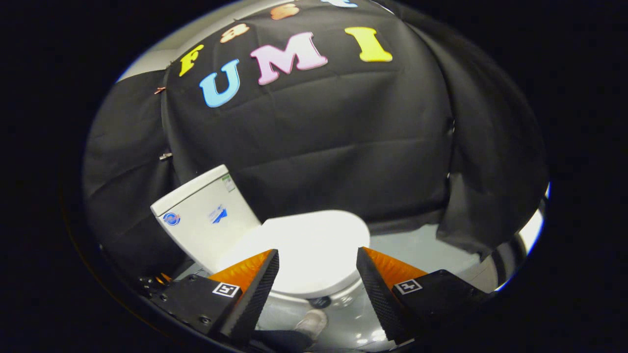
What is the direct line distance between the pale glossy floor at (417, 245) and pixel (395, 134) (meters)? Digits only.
0.565
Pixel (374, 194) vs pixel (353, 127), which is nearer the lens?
pixel (353, 127)
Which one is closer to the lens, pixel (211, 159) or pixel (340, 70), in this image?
pixel (340, 70)
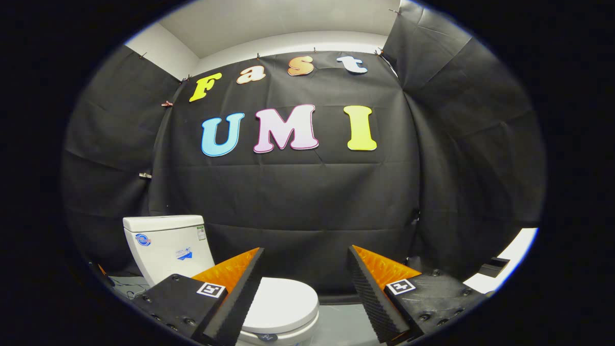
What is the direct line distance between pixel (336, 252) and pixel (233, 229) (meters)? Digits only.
0.554
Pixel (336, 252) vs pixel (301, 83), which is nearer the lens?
pixel (336, 252)
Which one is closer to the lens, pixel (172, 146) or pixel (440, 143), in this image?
pixel (440, 143)
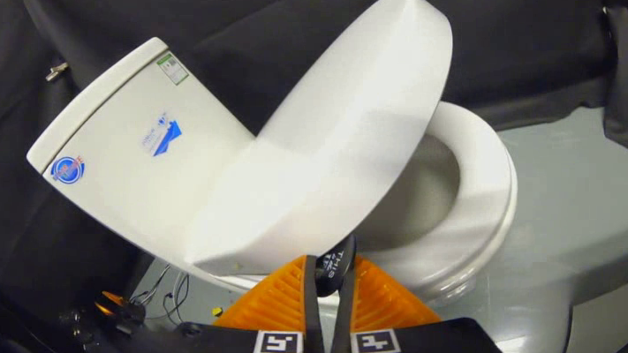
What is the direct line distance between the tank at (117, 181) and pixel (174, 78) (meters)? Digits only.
0.234
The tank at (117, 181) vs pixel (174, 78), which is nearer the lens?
tank at (117, 181)
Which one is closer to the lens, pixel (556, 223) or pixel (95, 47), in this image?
pixel (556, 223)
